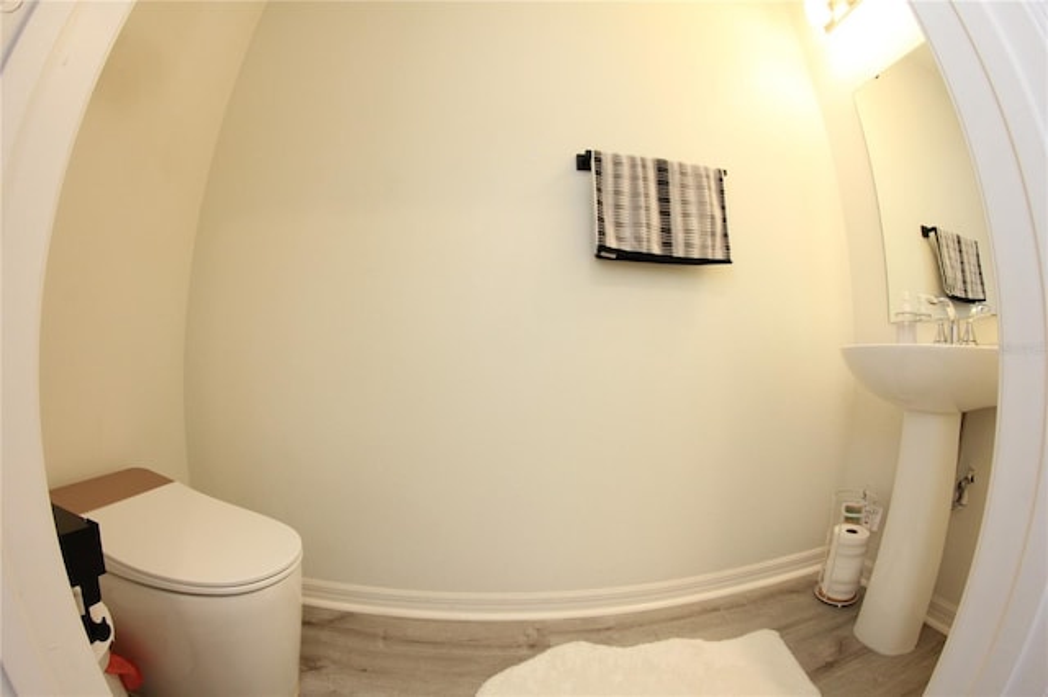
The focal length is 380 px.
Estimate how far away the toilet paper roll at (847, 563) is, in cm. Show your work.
Opposite edges: (851, 523), (835, 603)
Actual span ≈ 29.7 cm
Span in the image = √((851 - 835)² + (603 - 523)²) = 82 px
Distance = focal length × actual span / span in the image = 380 × 29.7 / 82 = 137.6 cm
